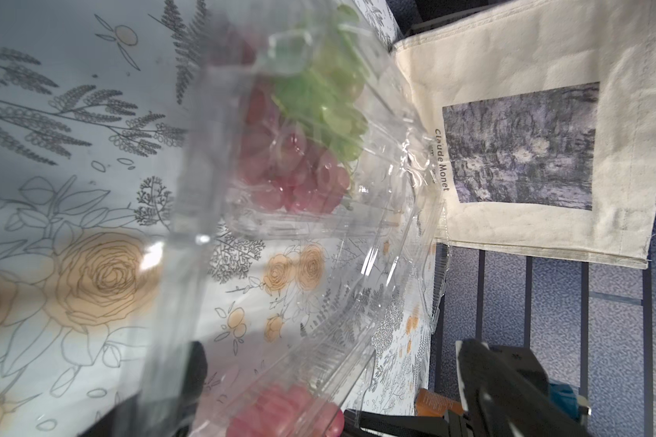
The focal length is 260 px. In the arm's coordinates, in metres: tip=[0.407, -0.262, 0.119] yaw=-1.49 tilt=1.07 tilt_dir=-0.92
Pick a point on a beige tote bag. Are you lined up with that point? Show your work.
Beige tote bag: at (557, 52)
Spot straight below the gripper: (187, 301)
Offset right in the image ≈ 0.285 m
Offset up in the image ≈ 0.206 m
Image right, in the arm's axes = (cos(yaw), sin(yaw)) = (cos(-1.49), sin(-1.49)) = (0.081, -0.997)
Image up, in the arm's axes = (-sin(yaw), cos(yaw)) = (0.997, 0.081)
Move = offset right × image right + offset up × image up = 0.285 × (0.081, -0.997) + 0.206 × (0.997, 0.081) = (0.228, -0.267) m
New position = tip + move = (0.407, -0.262) + (0.228, -0.267) = (0.635, -0.529) m
Distance to move = √(0.228² + (-0.267)²) = 0.351 m
Lined up (within 0.02 m)? 0.351 ≥ 0.02, so no
